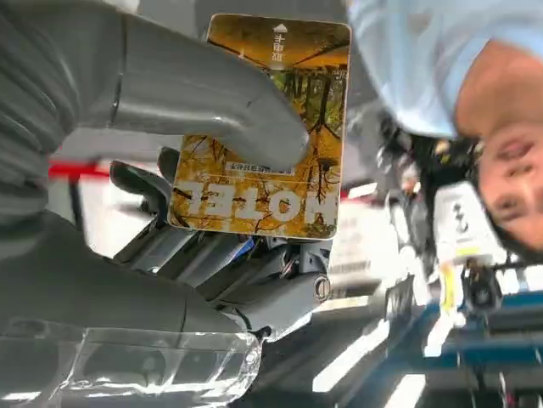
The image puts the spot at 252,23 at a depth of 14 cm.
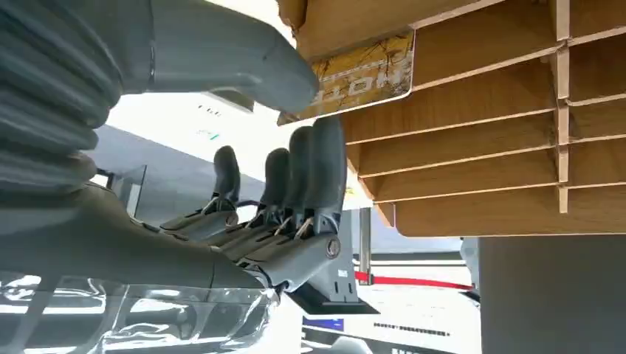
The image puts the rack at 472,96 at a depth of 15 cm.
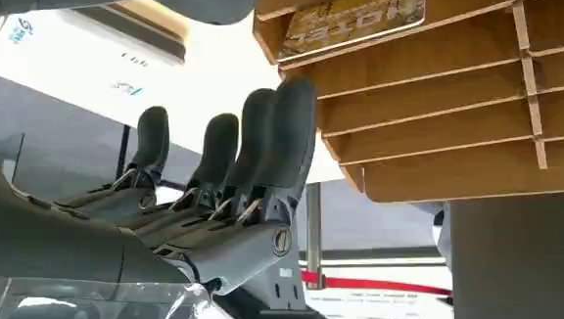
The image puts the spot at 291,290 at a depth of 145 cm.
